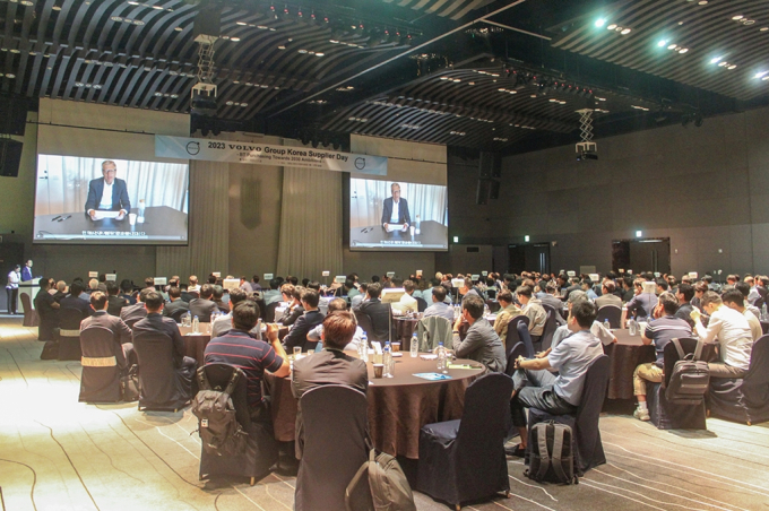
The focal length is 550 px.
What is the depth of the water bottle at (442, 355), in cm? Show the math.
Edges: (441, 342), (441, 371)
Real size ~ 23.0 cm
Size in pixels = 371 - 342 = 29 px
Distance from the camera = focal length * real size / size in pixels = 550 * 23.0 / 29 = 436.2 cm
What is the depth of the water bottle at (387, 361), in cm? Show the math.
Edges: (388, 340), (388, 377)
Real size ~ 27.3 cm
Size in pixels = 377 - 340 = 37 px
Distance from the camera = focal length * real size / size in pixels = 550 * 27.3 / 37 = 405.8 cm
